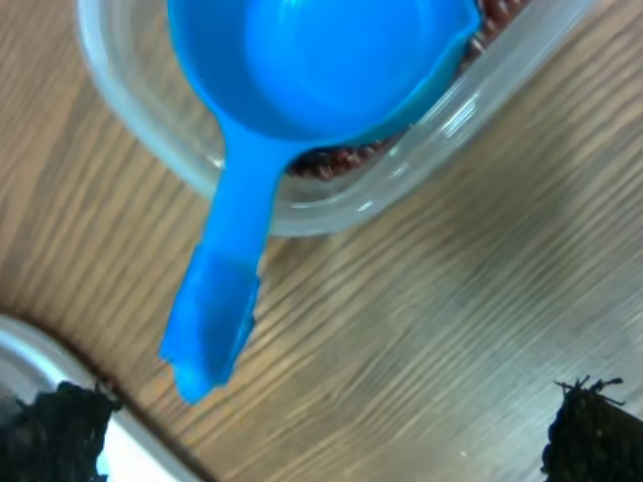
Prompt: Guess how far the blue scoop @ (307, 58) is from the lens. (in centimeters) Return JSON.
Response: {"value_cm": 17.0}

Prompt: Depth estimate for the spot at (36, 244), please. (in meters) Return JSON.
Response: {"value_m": 0.249}

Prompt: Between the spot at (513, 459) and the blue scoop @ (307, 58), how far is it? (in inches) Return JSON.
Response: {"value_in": 8.3}

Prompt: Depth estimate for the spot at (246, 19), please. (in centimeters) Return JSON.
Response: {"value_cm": 16.3}

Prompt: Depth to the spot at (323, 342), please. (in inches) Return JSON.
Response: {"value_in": 9.1}

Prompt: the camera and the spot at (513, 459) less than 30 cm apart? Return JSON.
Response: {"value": true}

